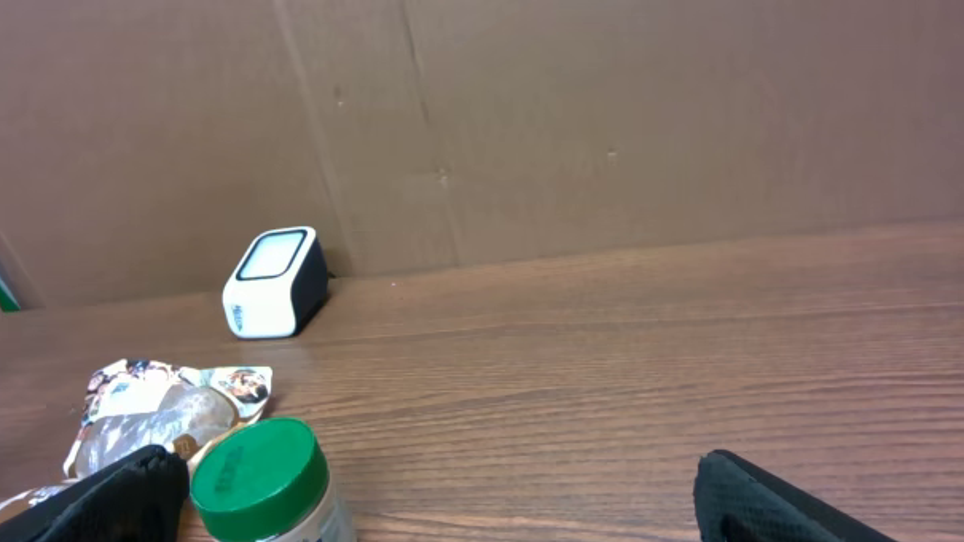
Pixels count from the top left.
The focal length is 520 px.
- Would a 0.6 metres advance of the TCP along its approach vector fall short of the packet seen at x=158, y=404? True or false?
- False
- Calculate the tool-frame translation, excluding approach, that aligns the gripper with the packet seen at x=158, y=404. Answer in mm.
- 229 millimetres left, then 180 millimetres down
